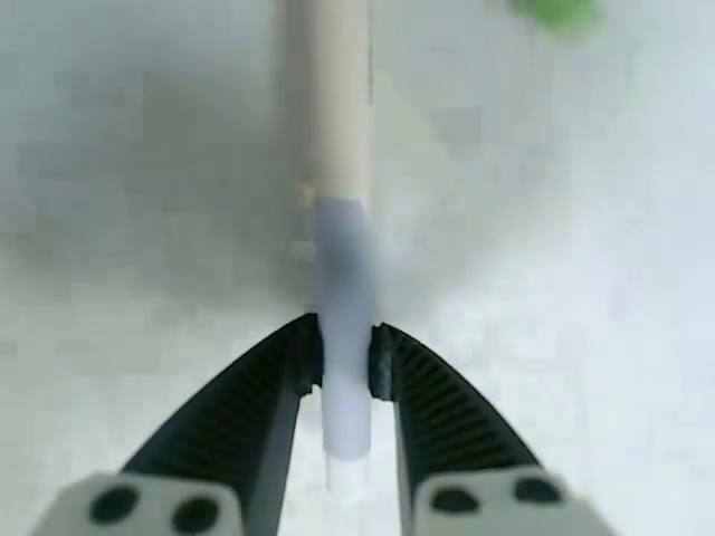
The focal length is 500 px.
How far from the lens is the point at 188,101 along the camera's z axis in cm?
13.6

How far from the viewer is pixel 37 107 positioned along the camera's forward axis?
135mm

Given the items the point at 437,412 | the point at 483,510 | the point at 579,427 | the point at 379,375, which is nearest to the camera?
the point at 483,510

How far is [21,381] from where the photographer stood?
0.535 feet

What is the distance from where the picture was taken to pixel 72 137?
0.452 ft

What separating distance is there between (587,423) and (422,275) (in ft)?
0.27

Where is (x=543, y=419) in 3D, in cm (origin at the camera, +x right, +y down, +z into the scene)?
(6.2, 5.3, 17.8)

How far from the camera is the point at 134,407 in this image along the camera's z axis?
6.62 inches

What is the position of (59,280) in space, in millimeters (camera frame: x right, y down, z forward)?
(-93, 4, 152)

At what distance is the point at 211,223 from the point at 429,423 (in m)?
0.09

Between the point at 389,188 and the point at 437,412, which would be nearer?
the point at 437,412

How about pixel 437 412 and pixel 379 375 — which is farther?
pixel 379 375

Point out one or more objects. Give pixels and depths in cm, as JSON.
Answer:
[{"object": "white table", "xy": [581, 245], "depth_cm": 15.6}]

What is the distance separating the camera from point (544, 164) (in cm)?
14.7

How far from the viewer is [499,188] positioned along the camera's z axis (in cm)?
14.9

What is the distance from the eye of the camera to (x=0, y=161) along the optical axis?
0.455 ft

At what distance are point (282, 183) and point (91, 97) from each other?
54 mm

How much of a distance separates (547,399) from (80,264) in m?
0.16
